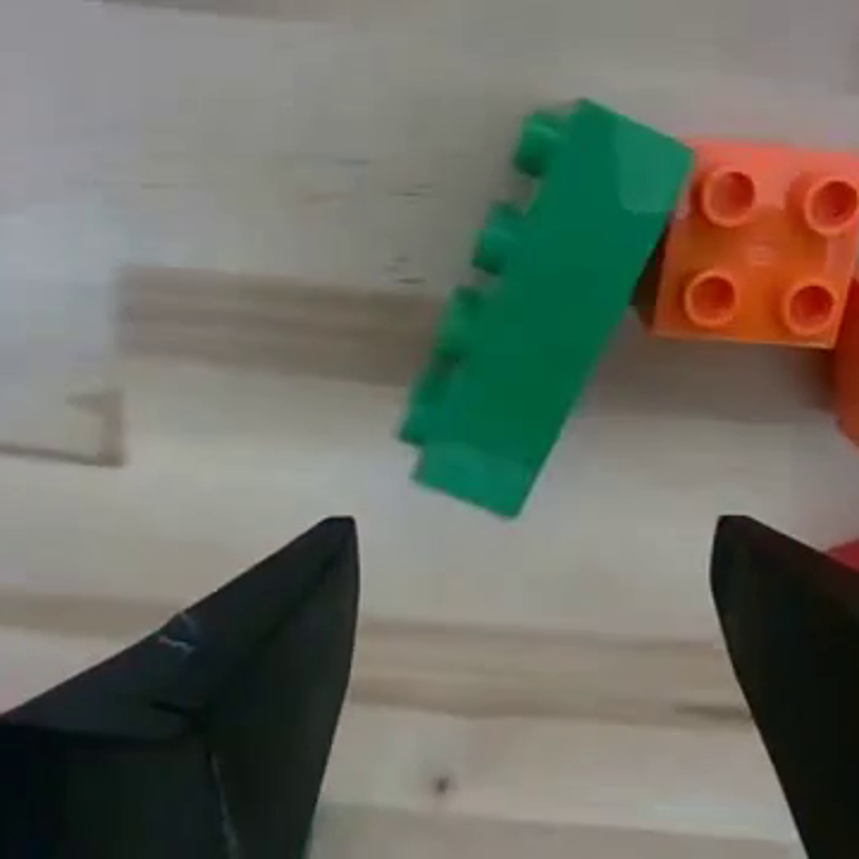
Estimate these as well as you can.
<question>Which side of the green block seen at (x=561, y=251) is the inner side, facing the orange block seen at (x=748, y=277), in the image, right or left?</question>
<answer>right</answer>
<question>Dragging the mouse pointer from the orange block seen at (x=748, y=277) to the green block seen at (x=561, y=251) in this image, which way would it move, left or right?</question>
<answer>left</answer>
